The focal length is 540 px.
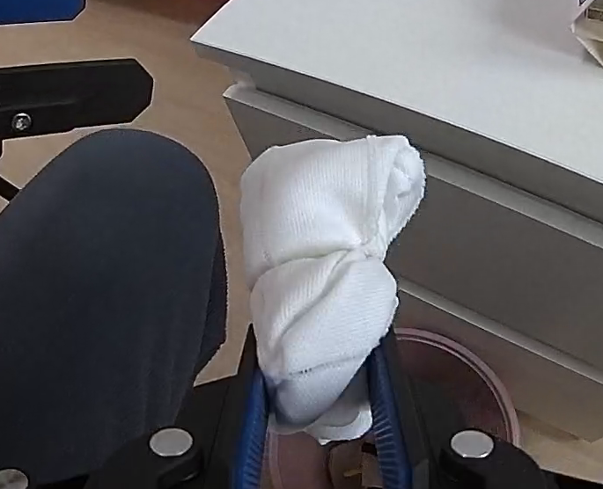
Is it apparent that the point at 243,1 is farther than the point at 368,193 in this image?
Yes

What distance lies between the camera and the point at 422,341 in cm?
46.0

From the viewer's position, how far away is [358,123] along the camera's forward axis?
27.4 cm

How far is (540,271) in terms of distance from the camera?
0.913 feet

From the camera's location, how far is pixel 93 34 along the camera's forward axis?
3.872 ft

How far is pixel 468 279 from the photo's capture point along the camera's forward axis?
0.346 metres

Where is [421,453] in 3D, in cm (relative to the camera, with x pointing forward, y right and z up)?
(8.0, 1.9, -3.3)

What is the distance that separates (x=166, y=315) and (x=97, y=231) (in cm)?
5.8

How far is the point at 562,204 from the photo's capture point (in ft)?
0.750

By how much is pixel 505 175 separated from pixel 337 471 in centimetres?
45.6

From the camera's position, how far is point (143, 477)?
73mm

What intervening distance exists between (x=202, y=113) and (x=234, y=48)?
2.338 feet

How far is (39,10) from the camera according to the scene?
197 millimetres

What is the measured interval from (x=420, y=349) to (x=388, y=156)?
381mm

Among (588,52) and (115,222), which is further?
(115,222)

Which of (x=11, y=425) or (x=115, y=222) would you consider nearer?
(x=11, y=425)

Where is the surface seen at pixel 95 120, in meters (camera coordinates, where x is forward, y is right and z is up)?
(0.136, -0.055, 0.033)
